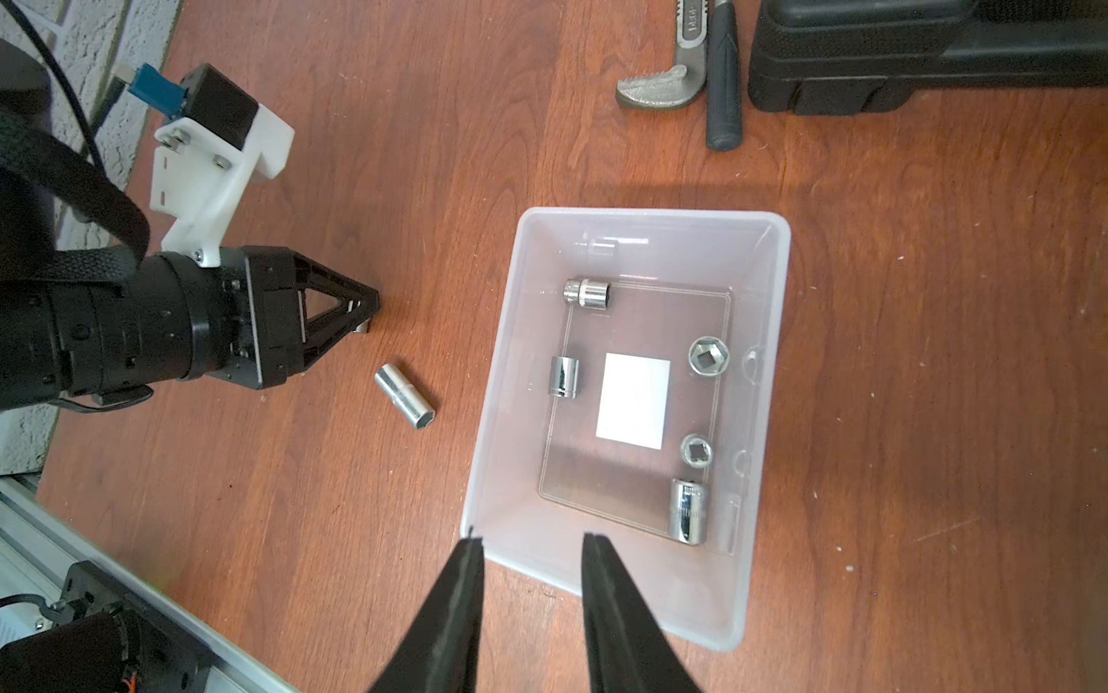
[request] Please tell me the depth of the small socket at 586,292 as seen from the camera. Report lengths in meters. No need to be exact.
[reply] 0.22 meters
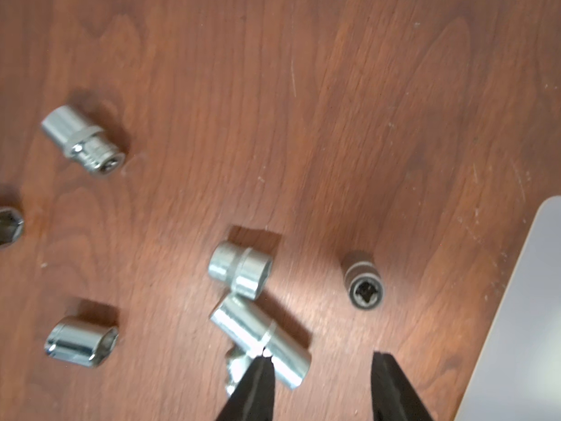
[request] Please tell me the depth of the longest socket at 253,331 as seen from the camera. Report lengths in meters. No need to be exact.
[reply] 0.13 meters
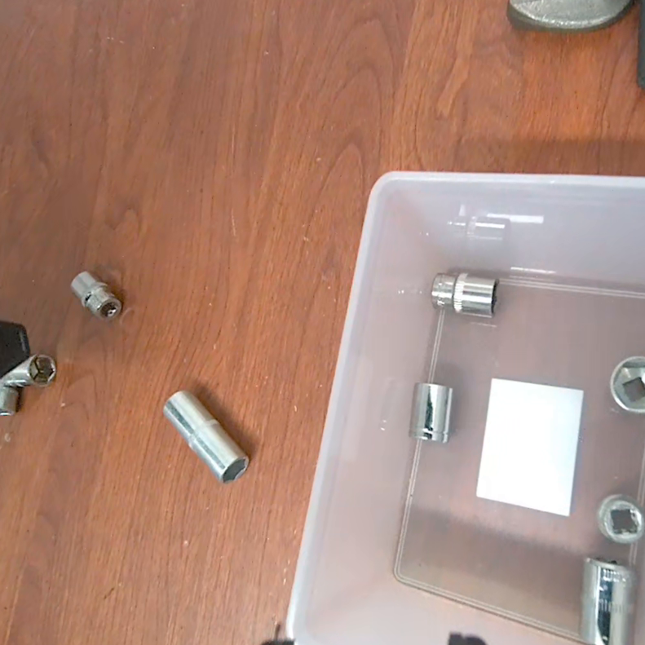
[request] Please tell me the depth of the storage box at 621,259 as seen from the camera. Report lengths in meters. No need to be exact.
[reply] 0.19 meters
